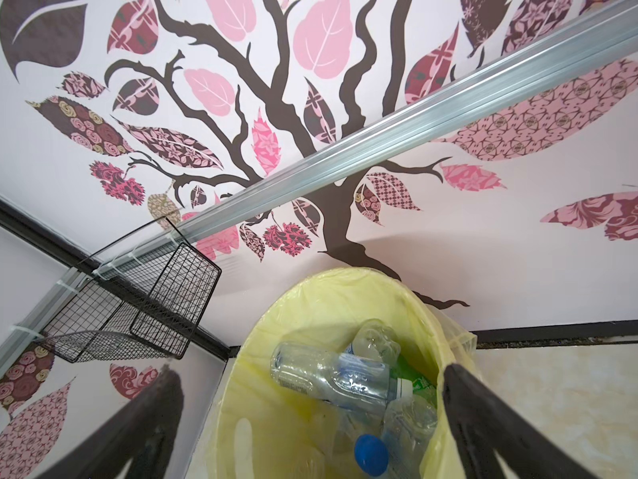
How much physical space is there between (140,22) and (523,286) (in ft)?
1.965

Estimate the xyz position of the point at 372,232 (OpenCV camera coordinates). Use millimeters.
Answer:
(83, -11, 425)

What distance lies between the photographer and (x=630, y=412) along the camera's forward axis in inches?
14.21

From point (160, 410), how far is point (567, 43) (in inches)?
12.17

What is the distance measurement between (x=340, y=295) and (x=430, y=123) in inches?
9.29

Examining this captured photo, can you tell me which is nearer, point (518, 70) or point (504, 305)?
point (518, 70)

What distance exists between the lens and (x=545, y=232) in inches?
14.56

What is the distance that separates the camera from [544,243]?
38.0cm

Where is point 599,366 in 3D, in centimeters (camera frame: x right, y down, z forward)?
(39.5, 16.7, 39.8)

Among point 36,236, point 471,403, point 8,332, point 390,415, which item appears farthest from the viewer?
point 36,236

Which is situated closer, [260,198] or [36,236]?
[260,198]

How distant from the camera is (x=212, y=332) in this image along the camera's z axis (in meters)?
0.818

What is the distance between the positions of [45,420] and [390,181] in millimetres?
763

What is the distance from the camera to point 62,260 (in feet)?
1.879

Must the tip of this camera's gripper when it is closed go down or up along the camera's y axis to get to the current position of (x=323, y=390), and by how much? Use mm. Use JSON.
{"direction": "down", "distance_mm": 132}

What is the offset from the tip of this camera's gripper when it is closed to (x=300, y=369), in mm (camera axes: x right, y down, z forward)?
(-21, 111, 260)

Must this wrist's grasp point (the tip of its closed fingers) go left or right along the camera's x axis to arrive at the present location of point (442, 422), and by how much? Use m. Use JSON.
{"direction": "right", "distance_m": 0.090}

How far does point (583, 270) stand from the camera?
0.396 m

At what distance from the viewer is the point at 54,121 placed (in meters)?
0.354

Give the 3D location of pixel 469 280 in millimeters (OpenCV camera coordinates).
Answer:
(248, 62, 455)

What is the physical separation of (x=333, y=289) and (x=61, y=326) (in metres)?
0.577

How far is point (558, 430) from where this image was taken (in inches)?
15.06

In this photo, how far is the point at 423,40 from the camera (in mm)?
233

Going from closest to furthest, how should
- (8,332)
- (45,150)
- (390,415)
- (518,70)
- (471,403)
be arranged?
(471,403), (518,70), (390,415), (45,150), (8,332)

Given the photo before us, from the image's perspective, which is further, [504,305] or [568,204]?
[504,305]

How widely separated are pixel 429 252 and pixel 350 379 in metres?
0.216

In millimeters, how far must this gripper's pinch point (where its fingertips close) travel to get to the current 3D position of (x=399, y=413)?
243
